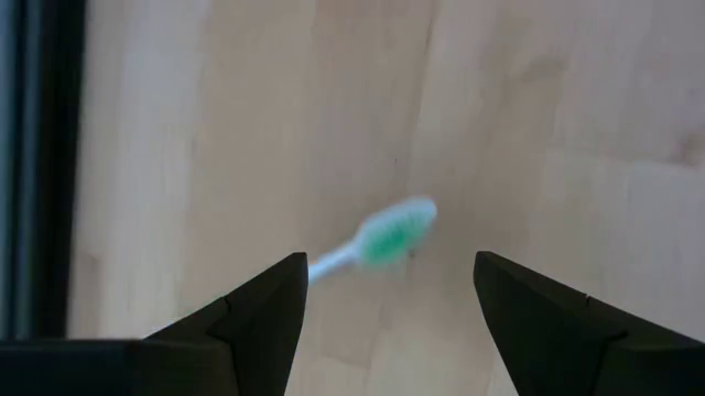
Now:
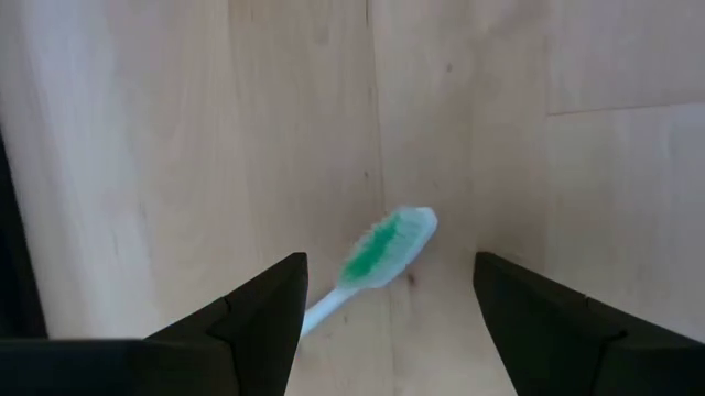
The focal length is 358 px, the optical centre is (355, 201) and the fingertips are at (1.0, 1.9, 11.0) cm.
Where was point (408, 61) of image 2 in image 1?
[449, 87]
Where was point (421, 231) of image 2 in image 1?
[424, 218]
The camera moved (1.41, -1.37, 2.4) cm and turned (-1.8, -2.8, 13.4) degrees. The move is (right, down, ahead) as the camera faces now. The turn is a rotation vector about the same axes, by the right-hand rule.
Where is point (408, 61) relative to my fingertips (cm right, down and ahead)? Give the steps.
Same point in image 1: (449, 87)
Lens distortion: small
With the camera's turn undone = (449, 87) rotated by (1.8, 2.8, -13.4) degrees = (438, 52)
Parallax in x = 438 − 408 = 30 px
Pixels from centre = 438 − 355 = 83 px
Depth = (focal length × move right − pixels from centre × move ahead) / parallax = (358 × 1.41 − 83 × 2.4) / 30 = (504.78 − 199.2) / 30 = 305.58 / 30 = 10.2 cm
Right of the camera = (x − centre x) × depth / focal length = (408 − 355) × 10.2 / 358 = 1.5 cm
Down from the camera = (y − centre y) × depth / focal length = (61 − 201) × 10.2 / 358 = -4.0 cm
Offset = (right, down, depth) − fingertips = (1.5, -4.0, 10.2) − (1.0, 1.9, 11.0) = (0.5, -5.9, -0.8) cm
Would the fingertips close on that exact spot? no
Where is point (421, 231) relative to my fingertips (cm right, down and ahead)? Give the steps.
Same point in image 1: (424, 218)
Lens distortion: small
With the camera's turn undone = (424, 218) rotated by (1.8, 2.8, -13.4) degrees = (443, 188)
Parallax in y = 188 − 231 = -43 px
Pixels from centre = 188 − 201 = -13 px
Depth = (focal length × move down − pixels from centre × move ahead) / parallax = (358 × (-1.37) − (-13) × 2.4) / (-43) = (-490.46 − (-31.2)) / (-43) = -459.26 / (-43) = 10.7 cm
Right of the camera = (x − centre x) × depth / focal length = (421 − 355) × 10.7 / 358 = 2.0 cm
Down from the camera = (y − centre y) × depth / focal length = (231 − 201) × 10.7 / 358 = 0.9 cm
Offset = (right, down, depth) − fingertips = (2.0, 0.9, 10.7) − (1.0, 1.9, 11.0) = (1.0, -1.0, -0.3) cm
Would the fingertips close on that exact spot? maybe
